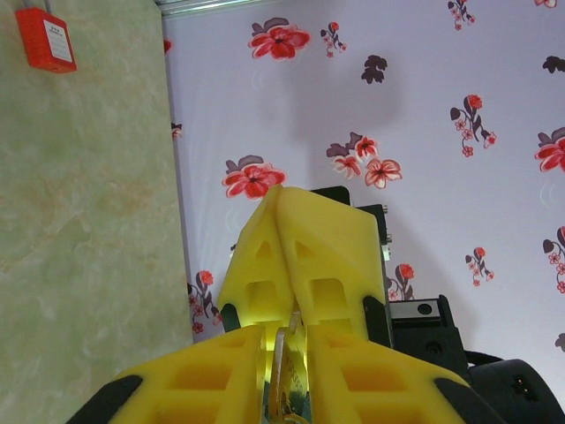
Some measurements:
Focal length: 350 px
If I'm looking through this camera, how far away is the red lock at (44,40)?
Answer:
Approx. 30.1 cm
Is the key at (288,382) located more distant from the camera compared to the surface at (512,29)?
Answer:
No
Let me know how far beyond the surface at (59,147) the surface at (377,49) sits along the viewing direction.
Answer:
Approx. 33.4 cm
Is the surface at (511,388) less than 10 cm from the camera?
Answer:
No
